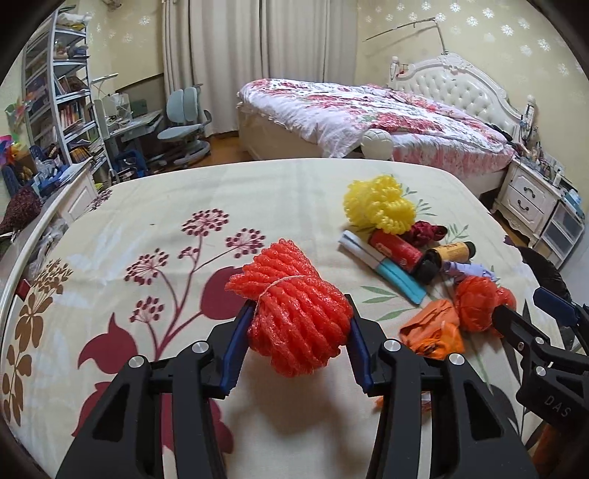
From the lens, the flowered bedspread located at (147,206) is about 28.4 cm away.
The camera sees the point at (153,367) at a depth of 6.3 cm.
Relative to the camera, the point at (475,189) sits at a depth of 105.8 cm.
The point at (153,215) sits 26.7 cm from the camera.
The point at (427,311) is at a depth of 14.4 cm.
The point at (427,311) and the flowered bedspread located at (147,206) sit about 36.7 cm from each other.
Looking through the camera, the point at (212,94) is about 206.5 cm away.
